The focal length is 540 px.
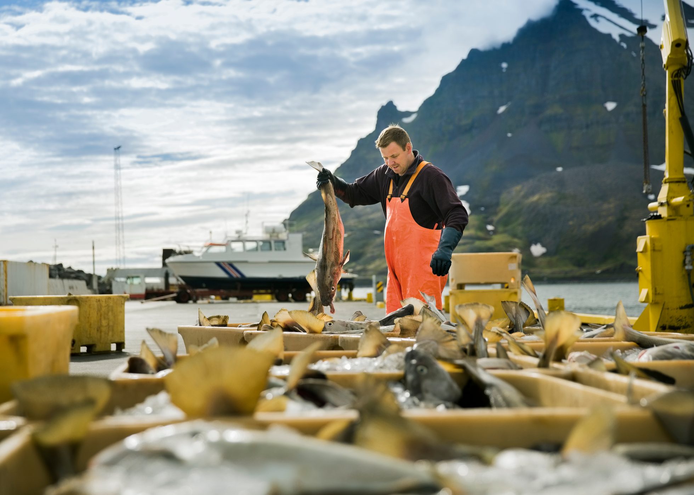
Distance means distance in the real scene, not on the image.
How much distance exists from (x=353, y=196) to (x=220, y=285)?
29.2 metres

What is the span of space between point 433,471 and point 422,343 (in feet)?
3.21

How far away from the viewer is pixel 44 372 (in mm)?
1523

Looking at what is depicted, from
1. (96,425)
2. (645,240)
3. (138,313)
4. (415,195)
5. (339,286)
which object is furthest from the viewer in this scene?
(339,286)

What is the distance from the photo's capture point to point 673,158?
7461mm

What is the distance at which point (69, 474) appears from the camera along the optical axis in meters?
0.97

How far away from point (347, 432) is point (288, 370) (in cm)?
72

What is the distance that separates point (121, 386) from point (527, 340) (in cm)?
169

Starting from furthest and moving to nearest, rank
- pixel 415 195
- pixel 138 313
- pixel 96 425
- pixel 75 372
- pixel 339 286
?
pixel 339 286 → pixel 138 313 → pixel 75 372 → pixel 415 195 → pixel 96 425

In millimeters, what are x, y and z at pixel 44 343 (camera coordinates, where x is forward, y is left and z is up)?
(1511, 838, -267)

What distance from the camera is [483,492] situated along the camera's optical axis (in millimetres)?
847

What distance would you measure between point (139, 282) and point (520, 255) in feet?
166

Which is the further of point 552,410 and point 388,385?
point 388,385

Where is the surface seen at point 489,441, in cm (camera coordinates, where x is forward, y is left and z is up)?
(109, -28, -39)

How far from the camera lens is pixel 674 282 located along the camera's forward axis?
7320mm

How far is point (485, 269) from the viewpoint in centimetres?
880

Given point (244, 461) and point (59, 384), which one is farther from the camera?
point (59, 384)

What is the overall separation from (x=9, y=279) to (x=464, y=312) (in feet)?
47.4

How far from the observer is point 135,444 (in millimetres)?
897

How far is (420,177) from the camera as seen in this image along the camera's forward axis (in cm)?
457

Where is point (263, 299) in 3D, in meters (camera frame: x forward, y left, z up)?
(37.88, 5.77, -3.63)

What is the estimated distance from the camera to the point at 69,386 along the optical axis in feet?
3.62

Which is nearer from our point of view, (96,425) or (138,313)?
(96,425)
